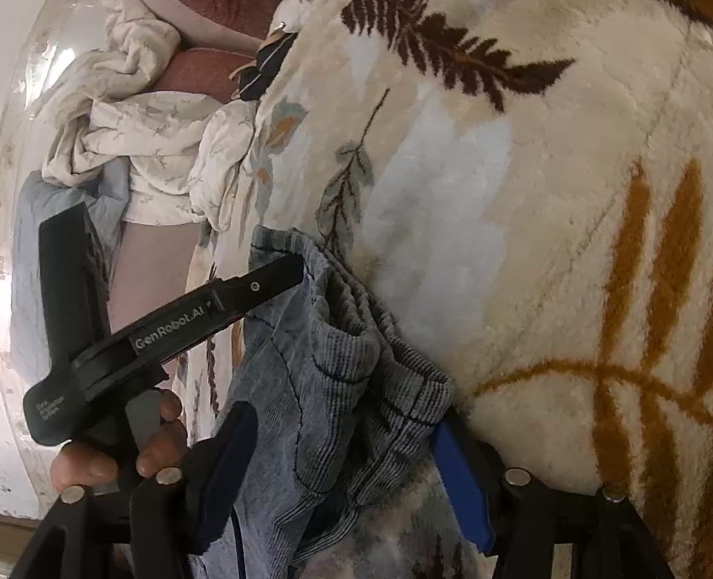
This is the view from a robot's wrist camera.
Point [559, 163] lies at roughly 8.8 centimetres from the camera.
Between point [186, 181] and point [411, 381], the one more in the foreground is point [411, 381].
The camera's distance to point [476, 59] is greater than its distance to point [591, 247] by 3.9 centimetres.
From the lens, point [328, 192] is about 21.1 centimetres away.
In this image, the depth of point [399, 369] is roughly 11.5 centimetres.
